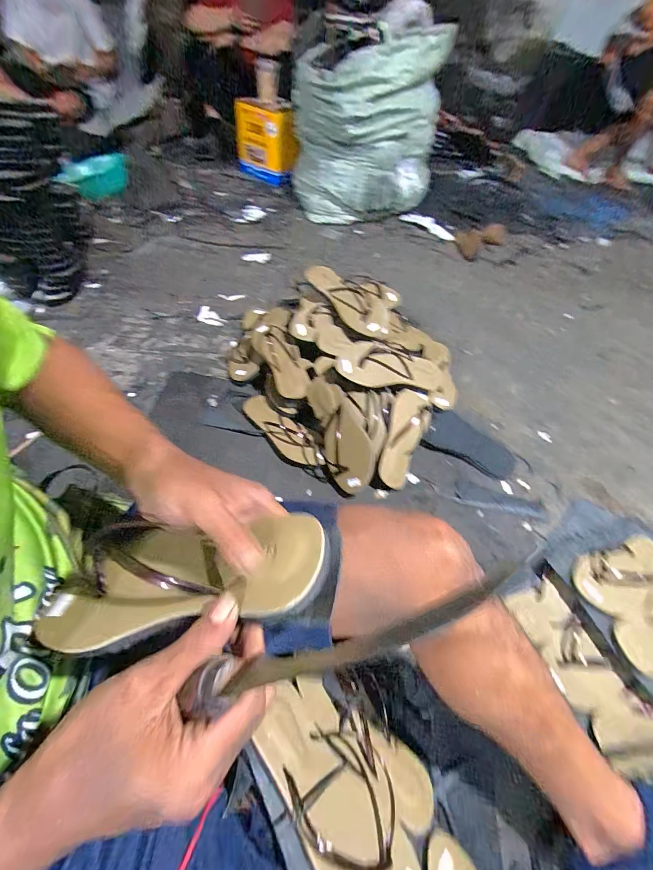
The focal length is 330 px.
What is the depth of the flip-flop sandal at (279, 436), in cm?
74.4
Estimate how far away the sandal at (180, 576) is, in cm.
23.5
